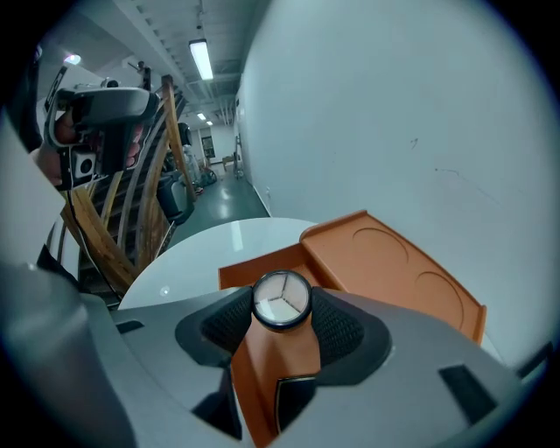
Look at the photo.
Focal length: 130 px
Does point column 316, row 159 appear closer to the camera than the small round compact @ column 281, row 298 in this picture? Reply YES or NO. NO
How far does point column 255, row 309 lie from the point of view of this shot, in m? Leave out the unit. 0.088
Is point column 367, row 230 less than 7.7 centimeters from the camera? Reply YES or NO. NO
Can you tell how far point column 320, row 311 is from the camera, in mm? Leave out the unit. 78
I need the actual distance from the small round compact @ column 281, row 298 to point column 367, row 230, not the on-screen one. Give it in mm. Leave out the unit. 167
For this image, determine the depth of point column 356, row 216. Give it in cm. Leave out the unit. 20.2
